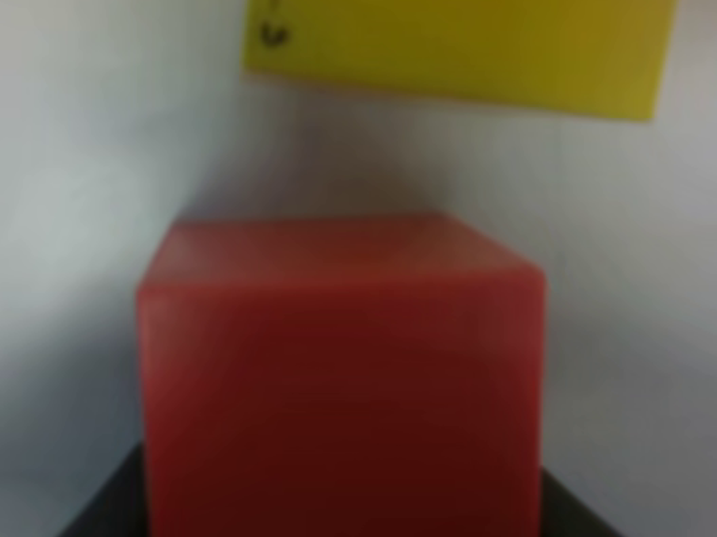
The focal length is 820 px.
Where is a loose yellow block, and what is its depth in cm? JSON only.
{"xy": [466, 26], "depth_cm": 7.3}
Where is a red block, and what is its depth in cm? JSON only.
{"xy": [344, 407], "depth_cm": 8.8}
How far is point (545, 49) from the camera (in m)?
0.074
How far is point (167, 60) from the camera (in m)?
0.106
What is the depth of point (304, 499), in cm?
9.0
